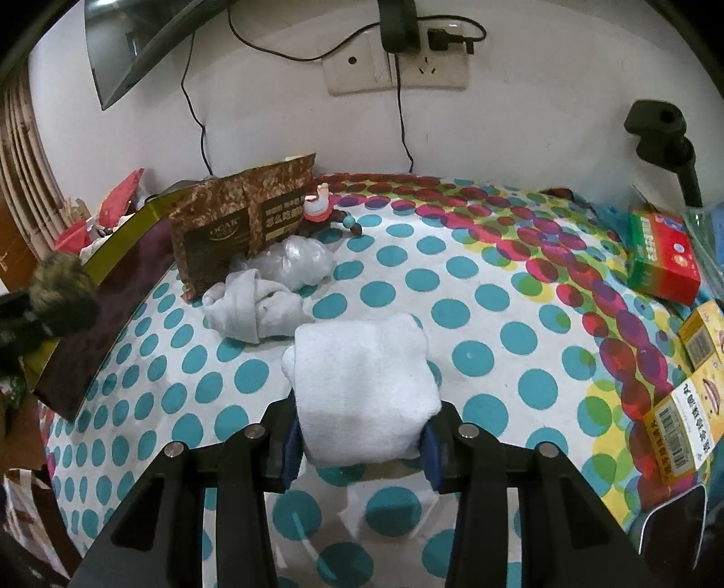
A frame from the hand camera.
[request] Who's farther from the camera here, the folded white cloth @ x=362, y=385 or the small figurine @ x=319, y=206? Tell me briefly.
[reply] I'd go with the small figurine.
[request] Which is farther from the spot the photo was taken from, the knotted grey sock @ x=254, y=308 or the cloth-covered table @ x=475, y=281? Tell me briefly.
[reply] It would be the cloth-covered table.
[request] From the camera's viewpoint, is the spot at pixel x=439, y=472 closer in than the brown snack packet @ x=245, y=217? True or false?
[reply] True
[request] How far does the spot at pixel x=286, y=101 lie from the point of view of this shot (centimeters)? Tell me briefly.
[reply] Depth: 31 centimeters.
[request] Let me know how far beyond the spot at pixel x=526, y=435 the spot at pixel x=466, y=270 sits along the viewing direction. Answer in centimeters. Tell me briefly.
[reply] Approximately 8 centimeters.
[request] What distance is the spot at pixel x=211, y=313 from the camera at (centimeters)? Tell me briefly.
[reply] The camera is 16 centimeters from the spot at pixel x=211, y=313.
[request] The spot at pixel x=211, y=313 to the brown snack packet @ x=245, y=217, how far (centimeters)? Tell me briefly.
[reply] They're about 7 centimeters apart.
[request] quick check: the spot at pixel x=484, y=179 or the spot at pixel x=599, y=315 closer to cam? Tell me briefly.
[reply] I'd say the spot at pixel x=599, y=315.
